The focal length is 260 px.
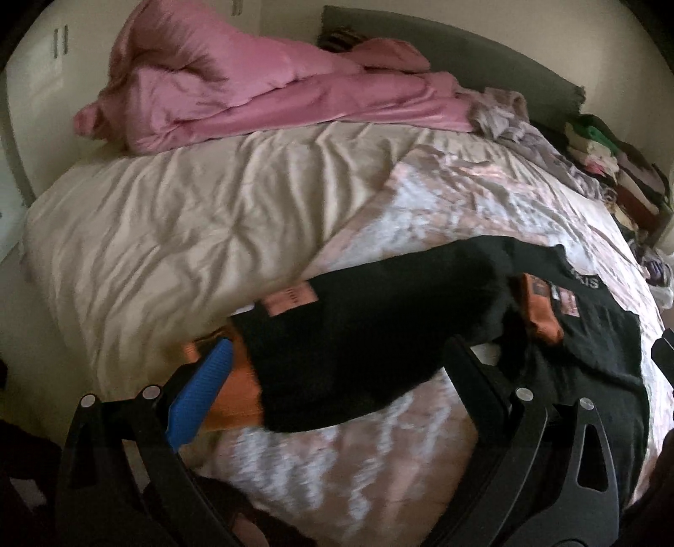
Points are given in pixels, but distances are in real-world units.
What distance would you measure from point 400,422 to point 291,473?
0.290 ft

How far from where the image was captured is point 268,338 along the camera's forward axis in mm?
186

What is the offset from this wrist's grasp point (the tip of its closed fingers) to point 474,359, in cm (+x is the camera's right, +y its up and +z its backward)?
(5.3, 0.0, 4.6)

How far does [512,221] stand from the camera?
0.378m

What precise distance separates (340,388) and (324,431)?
0.115 feet

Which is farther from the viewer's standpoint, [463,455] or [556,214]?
[556,214]

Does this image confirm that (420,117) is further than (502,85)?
No

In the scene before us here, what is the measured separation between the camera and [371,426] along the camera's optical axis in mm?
161

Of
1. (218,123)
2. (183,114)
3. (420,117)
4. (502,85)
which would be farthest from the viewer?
(502,85)

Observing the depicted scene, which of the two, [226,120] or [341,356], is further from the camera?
[226,120]

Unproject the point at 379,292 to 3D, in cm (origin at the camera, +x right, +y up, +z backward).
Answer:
(3.9, -2.1, -23.2)

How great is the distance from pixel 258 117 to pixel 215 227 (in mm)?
392

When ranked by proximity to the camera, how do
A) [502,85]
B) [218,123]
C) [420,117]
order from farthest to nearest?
[502,85] > [420,117] > [218,123]

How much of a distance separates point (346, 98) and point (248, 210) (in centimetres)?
51.7

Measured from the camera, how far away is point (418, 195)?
0.374 m

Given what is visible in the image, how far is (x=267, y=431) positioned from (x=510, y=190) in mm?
607

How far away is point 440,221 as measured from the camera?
0.329 meters

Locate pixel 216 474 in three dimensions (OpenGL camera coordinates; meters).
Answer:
(-0.088, -0.152, -0.130)

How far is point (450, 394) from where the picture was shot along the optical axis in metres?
0.177

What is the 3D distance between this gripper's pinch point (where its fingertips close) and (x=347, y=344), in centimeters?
6.6

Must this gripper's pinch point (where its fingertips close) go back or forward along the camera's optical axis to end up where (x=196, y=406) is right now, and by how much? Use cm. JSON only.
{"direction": "back", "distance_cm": 5.8}

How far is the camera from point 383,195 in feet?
1.165

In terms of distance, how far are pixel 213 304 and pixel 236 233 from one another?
102mm

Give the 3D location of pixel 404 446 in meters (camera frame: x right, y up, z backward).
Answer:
(0.050, -0.130, -0.152)

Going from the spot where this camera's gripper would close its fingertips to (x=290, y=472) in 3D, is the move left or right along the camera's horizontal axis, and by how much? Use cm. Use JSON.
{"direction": "left", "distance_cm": 3.2}

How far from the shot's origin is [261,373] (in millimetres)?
166

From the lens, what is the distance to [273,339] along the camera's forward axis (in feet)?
0.609
